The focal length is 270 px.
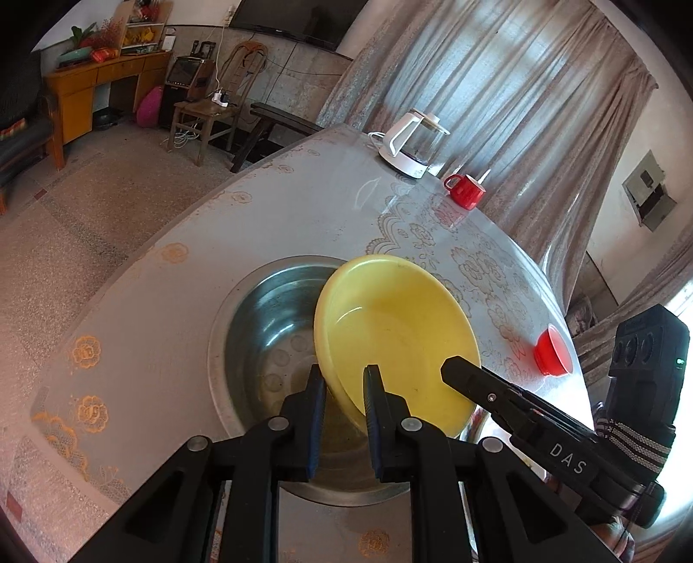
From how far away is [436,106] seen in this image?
132.5 centimetres

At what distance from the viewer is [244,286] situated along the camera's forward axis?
15.7 centimetres

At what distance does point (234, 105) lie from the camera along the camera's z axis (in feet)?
4.94

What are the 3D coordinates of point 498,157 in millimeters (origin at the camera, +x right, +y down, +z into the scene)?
(1074, -1012, 1422)

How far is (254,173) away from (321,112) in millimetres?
1696

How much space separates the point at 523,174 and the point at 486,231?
1.28m

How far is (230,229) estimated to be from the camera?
9.92 inches

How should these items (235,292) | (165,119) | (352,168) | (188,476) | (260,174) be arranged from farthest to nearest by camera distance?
(165,119) > (352,168) > (260,174) > (235,292) > (188,476)

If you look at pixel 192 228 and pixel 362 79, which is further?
pixel 362 79

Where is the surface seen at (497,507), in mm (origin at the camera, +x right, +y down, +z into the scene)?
(38, 50, 42)

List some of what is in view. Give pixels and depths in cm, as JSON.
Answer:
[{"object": "steel bowl", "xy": [264, 346], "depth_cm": 18.8}, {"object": "small red bowl", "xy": [554, 353], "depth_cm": 36.1}, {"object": "yellow bowl", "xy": [399, 338], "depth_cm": 17.8}]

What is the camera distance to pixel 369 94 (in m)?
1.39

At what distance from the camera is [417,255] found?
1.286ft

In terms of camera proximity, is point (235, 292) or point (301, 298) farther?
point (301, 298)

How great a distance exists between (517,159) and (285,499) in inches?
82.96

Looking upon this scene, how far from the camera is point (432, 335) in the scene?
0.18m

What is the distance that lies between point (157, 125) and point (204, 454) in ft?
8.89

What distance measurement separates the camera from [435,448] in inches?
2.59
